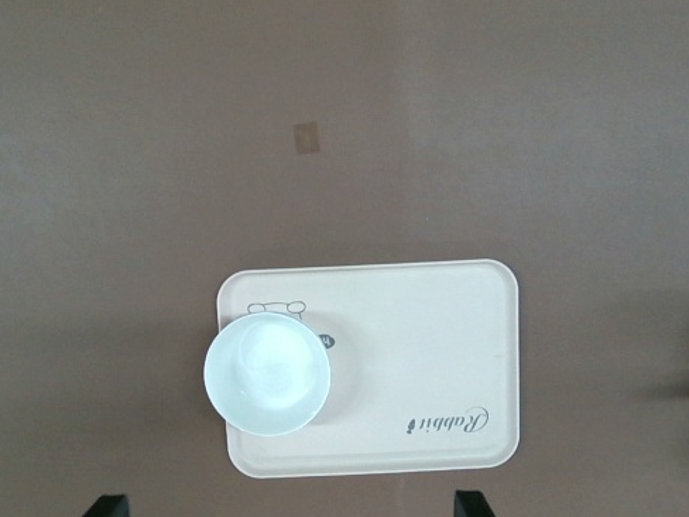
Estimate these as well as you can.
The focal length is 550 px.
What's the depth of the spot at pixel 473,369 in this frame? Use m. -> 0.566 meters
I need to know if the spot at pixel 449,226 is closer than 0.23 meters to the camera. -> No
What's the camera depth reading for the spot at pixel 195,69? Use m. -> 0.548 meters
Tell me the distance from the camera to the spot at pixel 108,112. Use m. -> 0.548 meters
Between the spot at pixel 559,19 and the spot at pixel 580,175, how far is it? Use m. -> 0.153 meters
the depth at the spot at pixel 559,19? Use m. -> 0.553 meters
